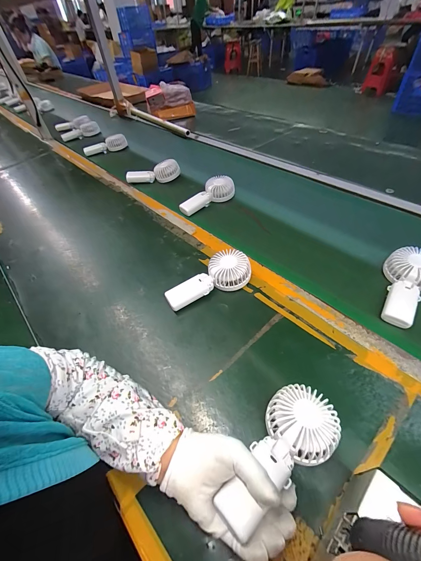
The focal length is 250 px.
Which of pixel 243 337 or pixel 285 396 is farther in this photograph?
pixel 243 337

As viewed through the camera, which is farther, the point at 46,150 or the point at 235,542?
the point at 46,150

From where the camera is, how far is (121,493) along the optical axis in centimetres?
30.8

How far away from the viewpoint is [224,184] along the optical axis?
0.734 meters

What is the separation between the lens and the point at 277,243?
0.625 metres

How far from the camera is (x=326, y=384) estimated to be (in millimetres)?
379

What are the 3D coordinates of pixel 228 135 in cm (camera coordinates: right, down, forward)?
(8.0, -65.0, 110.9)

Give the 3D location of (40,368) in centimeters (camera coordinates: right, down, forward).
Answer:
(-19.2, 9.9, 27.9)

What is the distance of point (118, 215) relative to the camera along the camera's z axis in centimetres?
73.8

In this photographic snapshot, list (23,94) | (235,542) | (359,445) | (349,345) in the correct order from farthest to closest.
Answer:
1. (23,94)
2. (349,345)
3. (359,445)
4. (235,542)

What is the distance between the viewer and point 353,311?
1.554 feet

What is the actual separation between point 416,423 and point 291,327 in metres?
0.204

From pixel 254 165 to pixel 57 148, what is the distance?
0.840 metres

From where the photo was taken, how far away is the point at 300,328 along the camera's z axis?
1.462 feet

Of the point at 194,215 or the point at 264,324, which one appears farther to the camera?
the point at 194,215

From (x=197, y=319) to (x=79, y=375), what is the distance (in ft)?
0.697

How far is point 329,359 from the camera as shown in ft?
1.325

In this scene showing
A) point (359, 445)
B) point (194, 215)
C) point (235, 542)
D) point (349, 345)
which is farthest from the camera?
point (194, 215)

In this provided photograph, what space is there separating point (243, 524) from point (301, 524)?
0.081 metres

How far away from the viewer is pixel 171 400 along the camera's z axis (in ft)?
1.250

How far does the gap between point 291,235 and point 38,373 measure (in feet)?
1.869

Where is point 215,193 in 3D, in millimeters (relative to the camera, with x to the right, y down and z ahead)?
(16, -258, 732)

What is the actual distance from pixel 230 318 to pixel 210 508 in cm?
27.1
